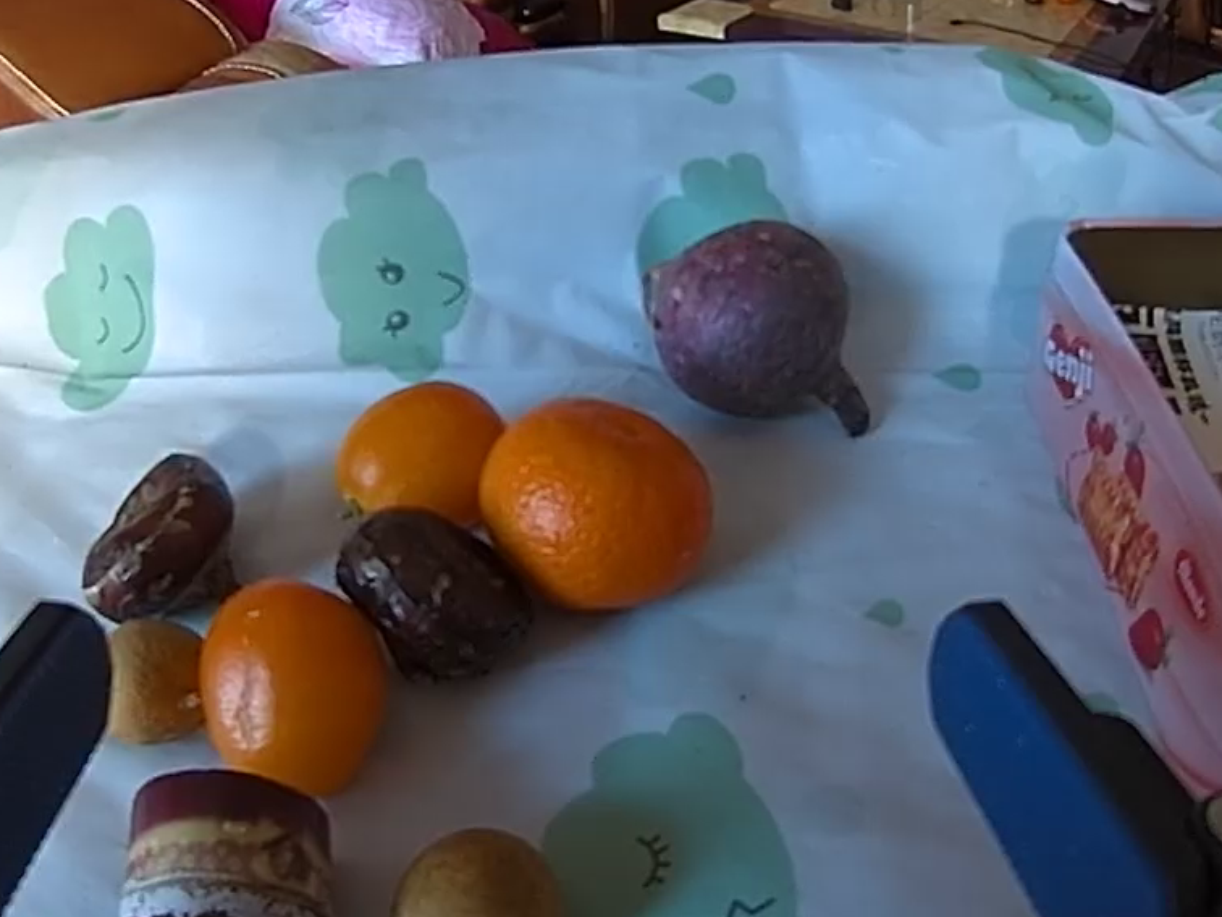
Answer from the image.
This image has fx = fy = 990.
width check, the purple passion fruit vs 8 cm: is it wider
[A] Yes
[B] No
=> B
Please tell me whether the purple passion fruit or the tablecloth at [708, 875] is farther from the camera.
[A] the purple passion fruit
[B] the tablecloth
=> A
